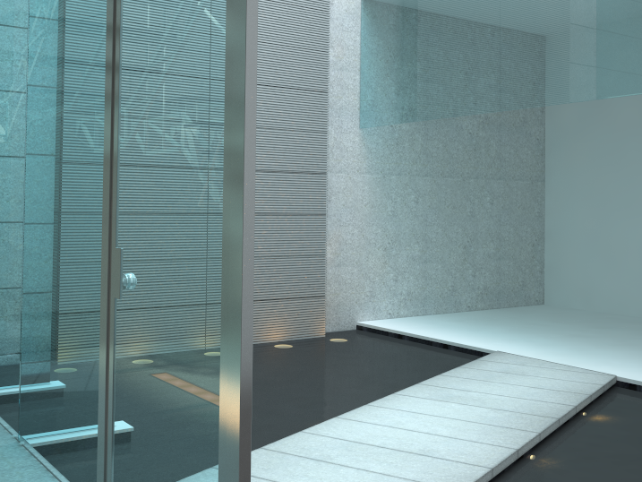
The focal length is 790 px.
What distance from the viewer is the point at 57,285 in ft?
9.12

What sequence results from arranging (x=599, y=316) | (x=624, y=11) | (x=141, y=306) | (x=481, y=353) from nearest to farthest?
1. (x=141, y=306)
2. (x=624, y=11)
3. (x=481, y=353)
4. (x=599, y=316)

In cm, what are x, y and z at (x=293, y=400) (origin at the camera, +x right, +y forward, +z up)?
(-14, 413, -81)

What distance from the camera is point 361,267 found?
21.3ft

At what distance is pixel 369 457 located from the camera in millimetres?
3011

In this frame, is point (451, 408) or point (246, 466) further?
point (451, 408)

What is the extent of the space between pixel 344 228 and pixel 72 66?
12.8 ft

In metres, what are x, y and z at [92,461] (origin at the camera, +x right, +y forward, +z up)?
(-0.69, 2.47, -0.66)

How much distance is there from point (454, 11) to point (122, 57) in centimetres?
373

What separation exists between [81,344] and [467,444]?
1.54 m

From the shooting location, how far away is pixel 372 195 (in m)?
6.53

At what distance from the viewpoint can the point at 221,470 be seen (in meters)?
1.76

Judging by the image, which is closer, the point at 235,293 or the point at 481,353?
the point at 235,293

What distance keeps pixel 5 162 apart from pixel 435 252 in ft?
14.0

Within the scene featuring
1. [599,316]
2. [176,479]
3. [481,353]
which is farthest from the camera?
[599,316]

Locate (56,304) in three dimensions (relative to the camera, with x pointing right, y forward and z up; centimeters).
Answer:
(-91, 279, -21)

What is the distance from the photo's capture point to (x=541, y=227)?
7726mm

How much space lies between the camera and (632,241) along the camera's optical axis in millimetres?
6948

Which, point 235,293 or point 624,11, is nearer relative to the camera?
point 235,293

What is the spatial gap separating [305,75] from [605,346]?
2882mm

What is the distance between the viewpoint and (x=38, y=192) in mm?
2981

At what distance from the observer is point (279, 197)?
229 inches

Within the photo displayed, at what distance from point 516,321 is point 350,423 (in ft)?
11.4
